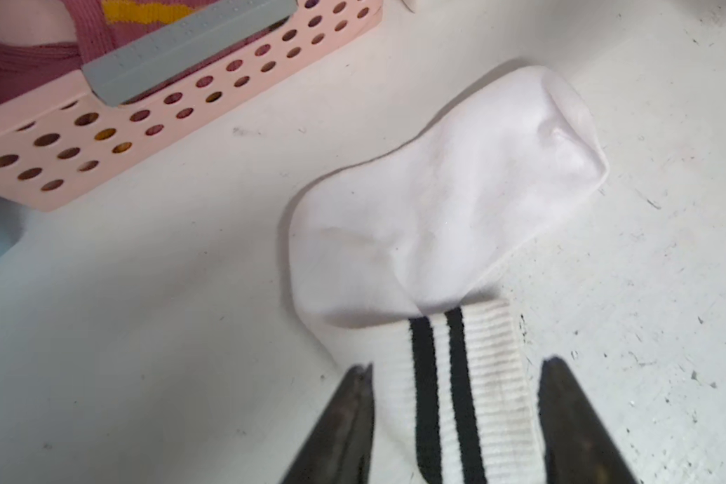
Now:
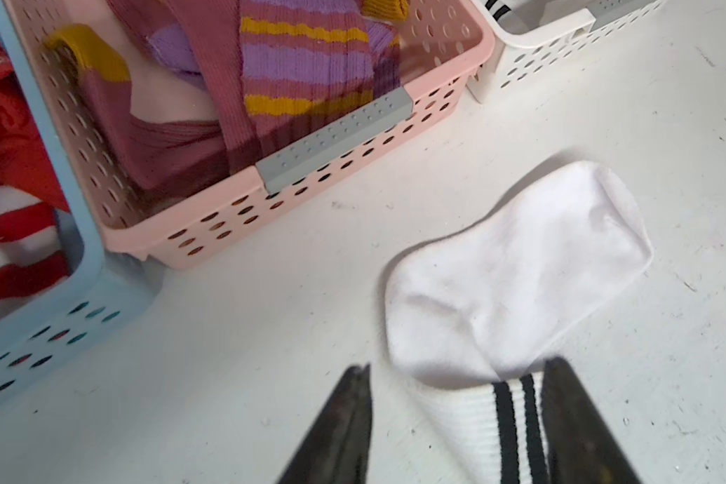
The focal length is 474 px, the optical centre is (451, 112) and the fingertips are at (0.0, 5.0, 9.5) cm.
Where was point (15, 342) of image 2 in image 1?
out of view
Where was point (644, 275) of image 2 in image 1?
[600, 193]
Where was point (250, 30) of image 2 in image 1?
out of view
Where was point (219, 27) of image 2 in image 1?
out of view
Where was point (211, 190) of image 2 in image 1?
[24, 99]
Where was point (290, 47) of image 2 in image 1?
out of view
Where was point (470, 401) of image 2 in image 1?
[381, 339]
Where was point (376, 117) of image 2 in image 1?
[243, 7]
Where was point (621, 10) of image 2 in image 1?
out of view
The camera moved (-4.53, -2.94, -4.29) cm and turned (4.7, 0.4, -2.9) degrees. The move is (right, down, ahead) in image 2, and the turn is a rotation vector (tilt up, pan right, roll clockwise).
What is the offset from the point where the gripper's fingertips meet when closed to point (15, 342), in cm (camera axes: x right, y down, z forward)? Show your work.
Same point in image 1: out of view, so can't triangulate
Depth ≈ 16.4 cm
Right of the camera ≈ -15.2 cm
Down from the camera ≈ 7.5 cm
From the fingertips = (right, down, depth) - fingertips = (-15.2, 7.5, 16.4) - (0.0, 5.0, 9.5) = (-15.2, 2.5, 6.9) cm
If I closed now, would that point be between the fingertips? no
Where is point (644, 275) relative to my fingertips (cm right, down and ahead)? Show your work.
Same point in image 1: (600, 193)
Lens distortion: small
Without the rotation = (600, 193) rotated by (-4.7, -0.4, 2.9) degrees = (594, 241)
Disparity in x = 594 - 644 = -50 px
Pixels from centre = 594 - 451 = 143 px
Depth = (focal length · move right - pixels from centre · move ahead) / disparity = (474 · (-4.53) - 143 · (-4.29)) / (-50) = (-2147.22 - (-613.47)) / (-50) = -1533.75 / (-50) = 30.7 cm
Right of the camera ≈ 12.6 cm
Down from the camera ≈ 9.9 cm
From the fingertips = (right, down, depth) - fingertips = (12.6, 9.9, 30.7) - (0.0, 5.0, 9.5) = (12.6, 4.9, 21.2) cm
If I closed now, would that point be between the fingertips? no
